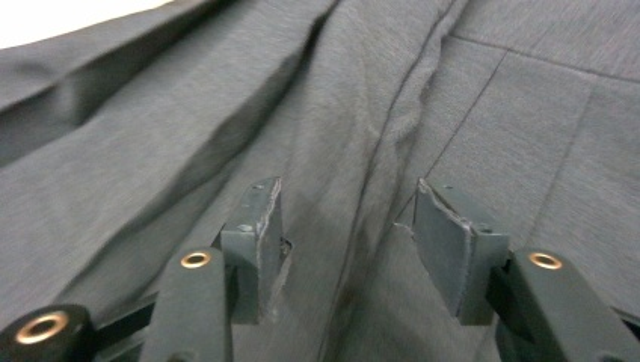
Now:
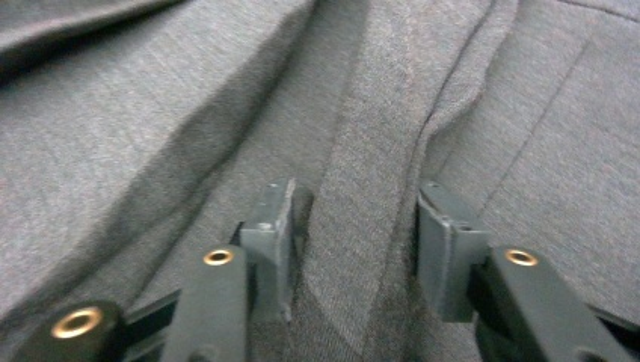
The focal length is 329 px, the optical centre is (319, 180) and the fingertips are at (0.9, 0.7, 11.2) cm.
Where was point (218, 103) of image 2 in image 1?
[238, 114]
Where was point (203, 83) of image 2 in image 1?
[228, 101]
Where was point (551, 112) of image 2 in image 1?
[469, 119]
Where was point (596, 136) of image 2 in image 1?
[499, 134]
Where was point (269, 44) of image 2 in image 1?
[273, 77]
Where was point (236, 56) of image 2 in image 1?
[250, 84]
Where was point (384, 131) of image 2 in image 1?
[347, 134]
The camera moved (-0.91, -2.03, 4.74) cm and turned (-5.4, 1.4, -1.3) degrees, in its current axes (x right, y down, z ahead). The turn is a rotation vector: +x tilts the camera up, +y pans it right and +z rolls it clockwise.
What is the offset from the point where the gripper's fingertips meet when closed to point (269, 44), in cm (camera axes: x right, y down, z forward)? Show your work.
Same point in image 1: (273, 77)
Lens distortion: small
Corrected for the turn = (273, 77) rotated by (5.4, -1.4, 1.3) degrees = (266, 40)
Disparity in y = 40 - 44 = -4 px, too small to triangulate
Estimated depth ~ 12.2 cm
Right of the camera = (x - centre x) * depth / focal length = (269 - 319) * 12.2 / 329 = -1.9 cm
Down from the camera = (y - centre y) * depth / focal length = (44 - 180) * 12.2 / 329 = -5.0 cm
From the fingertips = (right, down, depth) - fingertips = (-1.9, -5.0, 12.2) - (0.9, 0.7, 11.2) = (-2.8, -5.7, 1.0) cm
Between the fingers? no
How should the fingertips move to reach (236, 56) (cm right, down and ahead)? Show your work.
Same point in image 1: (250, 84)
Lens distortion: small
Corrected for the turn = (250, 84) rotated by (5.4, -1.4, 1.3) degrees = (242, 47)
Disparity in y = 47 - 56 = -9 px, too small to triangulate
Estimated depth ~ 11.7 cm
Right of the camera = (x - centre x) * depth / focal length = (236 - 319) * 11.7 / 329 = -3.0 cm
Down from the camera = (y - centre y) * depth / focal length = (56 - 180) * 11.7 / 329 = -4.4 cm
From the fingertips = (right, down, depth) - fingertips = (-3.0, -4.4, 11.7) - (0.9, 0.7, 11.2) = (-3.9, -5.1, 0.5) cm
Between the fingers? no
